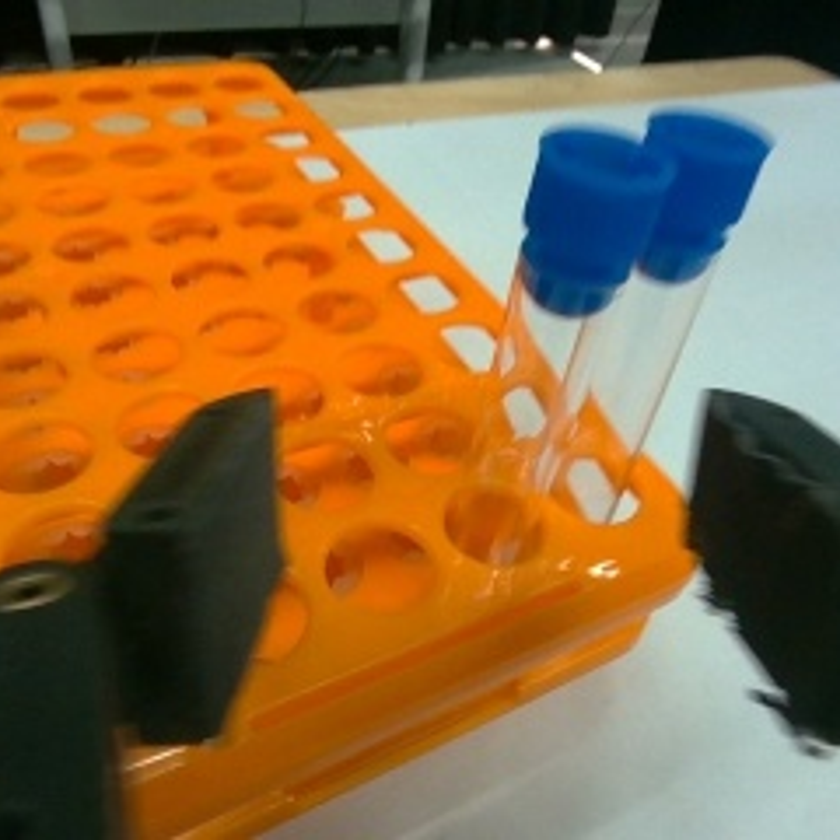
> If a person carried the orange rack at (166,257) to the blue cap at (600,183), would they be moving it farther from the camera or closer to the camera?
Closer.
> Does the blue cap at (600,183) stay within the width that fits between gripper fingers opened to 30 mm? (Y/N)
Y.
> In relation to the orange rack at (166,257), is the blue cap at (600,183) right or left in the image?
Right.
